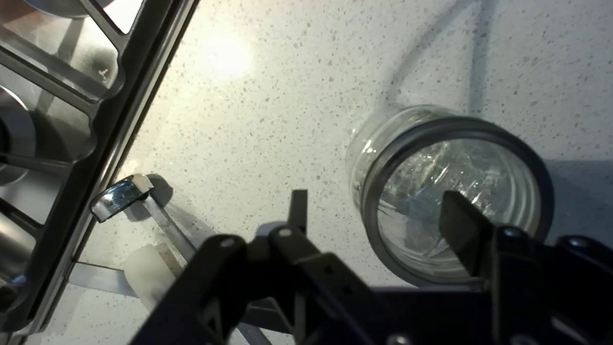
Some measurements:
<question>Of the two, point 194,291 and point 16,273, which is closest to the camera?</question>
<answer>point 194,291</answer>
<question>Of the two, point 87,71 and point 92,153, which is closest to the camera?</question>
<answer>point 92,153</answer>
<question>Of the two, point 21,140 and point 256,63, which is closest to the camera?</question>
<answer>point 256,63</answer>
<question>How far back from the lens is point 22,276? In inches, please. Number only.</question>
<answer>15.5</answer>
